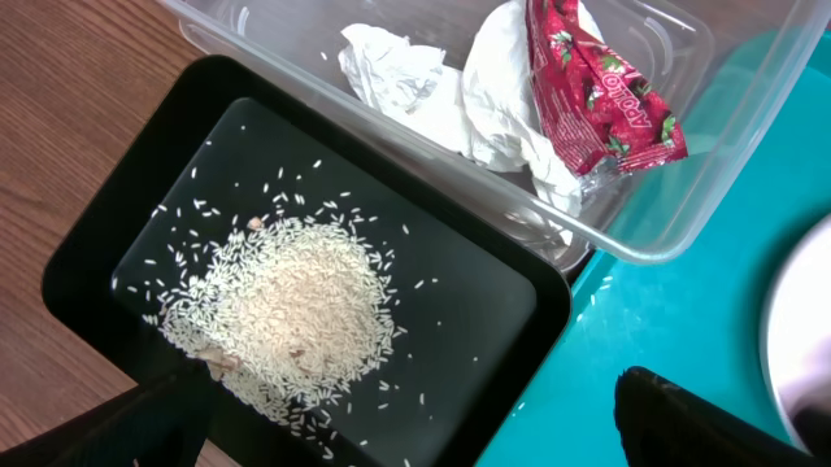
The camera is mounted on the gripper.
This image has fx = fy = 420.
remaining end effector advance to the red snack wrapper at (607, 117)	14 cm
the red snack wrapper at (607, 117) lateral offset from the gripper axis	Right by 10 cm
Cam-frame gripper up/down to face the red snack wrapper at (607, 117)	Up
